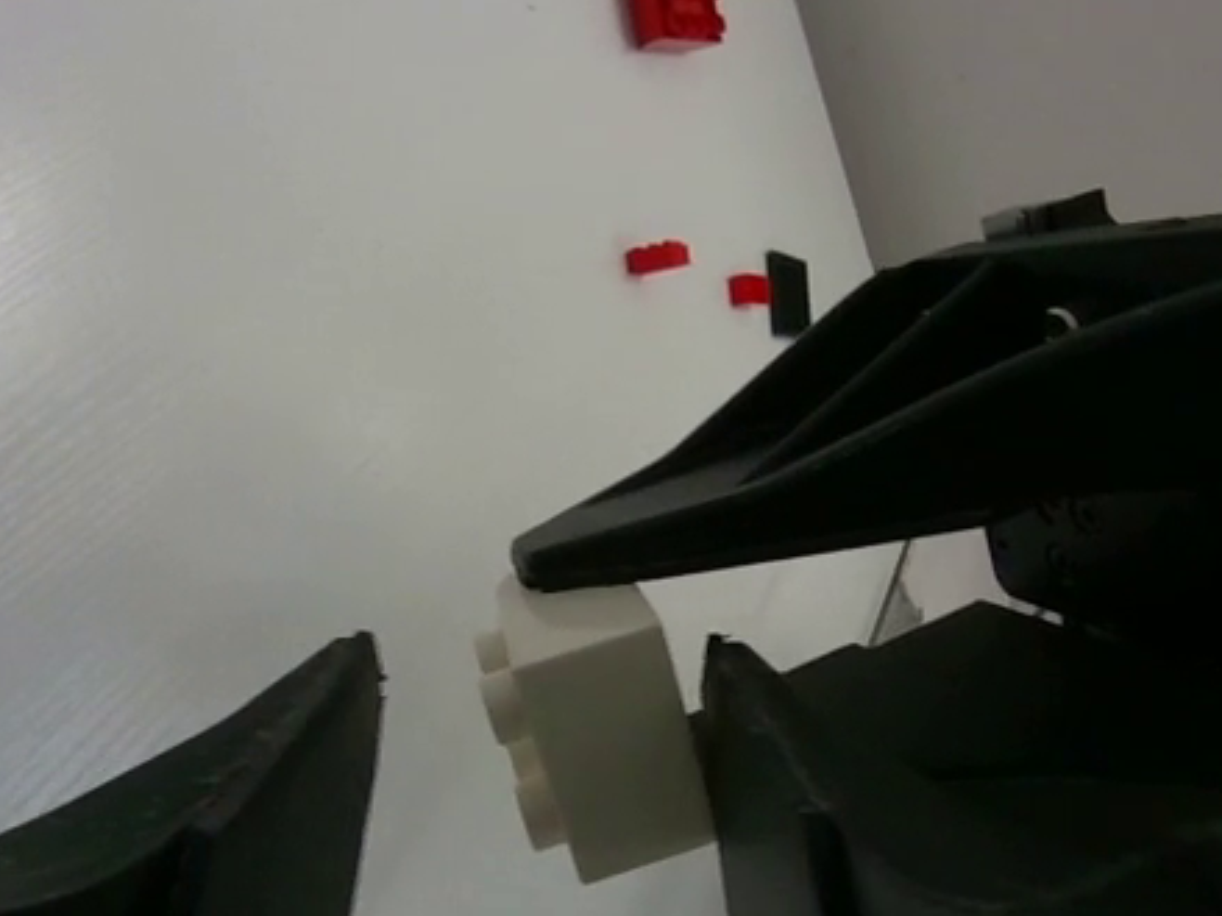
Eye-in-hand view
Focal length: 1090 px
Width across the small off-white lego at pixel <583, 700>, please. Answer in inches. 0.9 inches
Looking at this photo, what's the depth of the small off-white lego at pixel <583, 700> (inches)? 5.3 inches
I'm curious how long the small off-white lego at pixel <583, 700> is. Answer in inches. 1.5 inches
